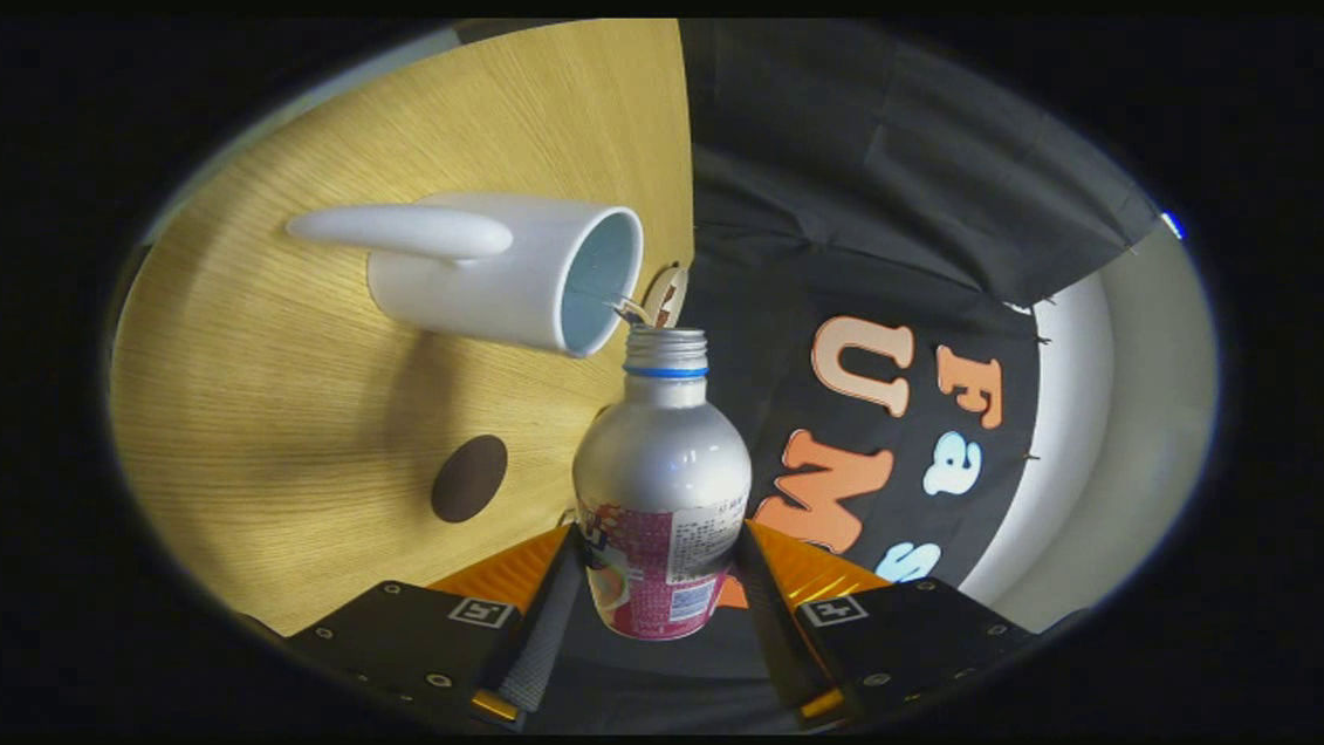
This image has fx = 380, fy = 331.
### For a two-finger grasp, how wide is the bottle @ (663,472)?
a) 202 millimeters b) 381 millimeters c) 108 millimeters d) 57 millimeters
d) 57 millimeters

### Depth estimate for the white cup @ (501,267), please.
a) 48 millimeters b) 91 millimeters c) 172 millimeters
b) 91 millimeters

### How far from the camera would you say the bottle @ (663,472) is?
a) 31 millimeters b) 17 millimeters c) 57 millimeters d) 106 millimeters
d) 106 millimeters

